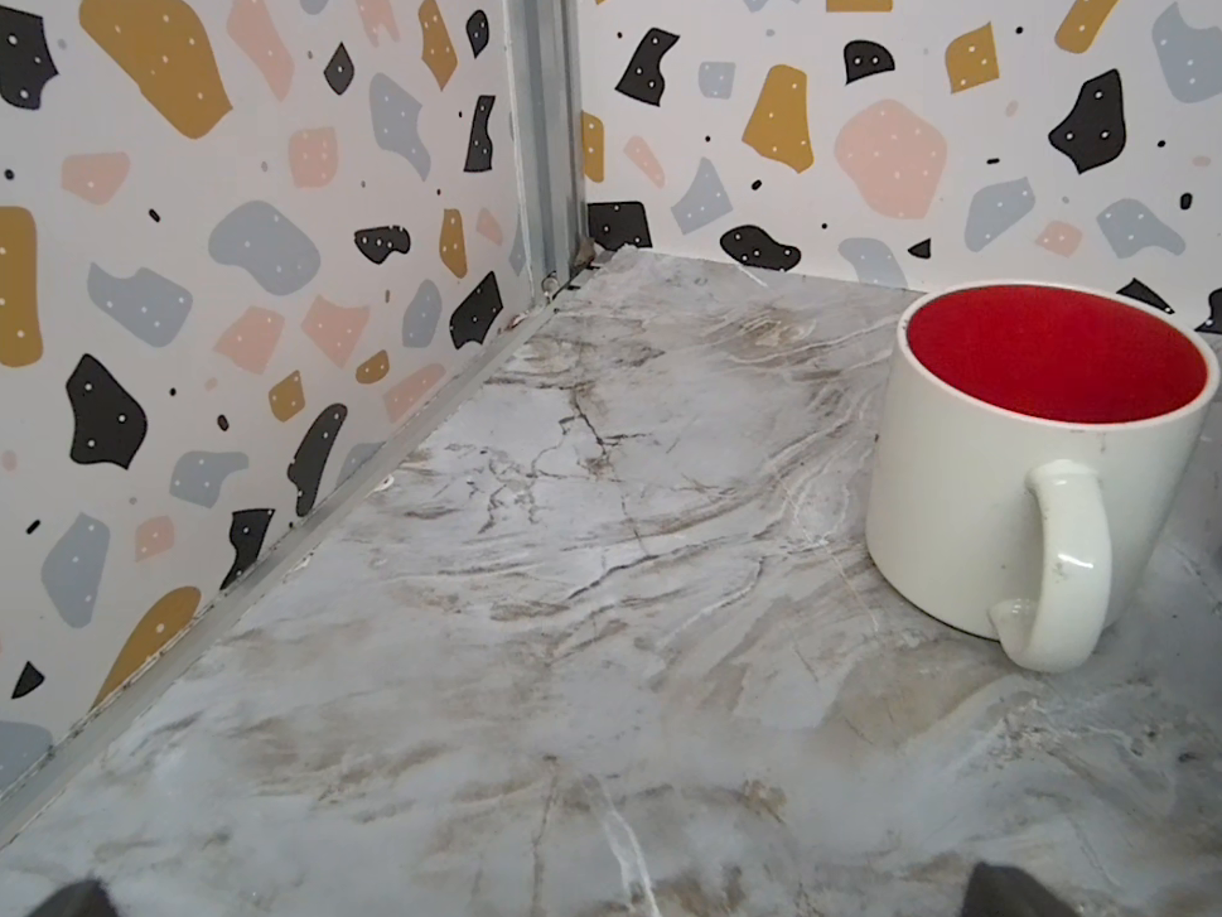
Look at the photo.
Question: In photo terms, if a rope tied to the red-lined white mug is pulled rightwards, does the red-lined white mug move away from the centre or toward the centre?
[A] away from the centre [B] toward the centre
Answer: [A]

Question: Suppose the red-lined white mug gets flicked horizontally so it crosses the whole picture before leaving. Does it go right or left?
[A] left [B] right
Answer: [A]

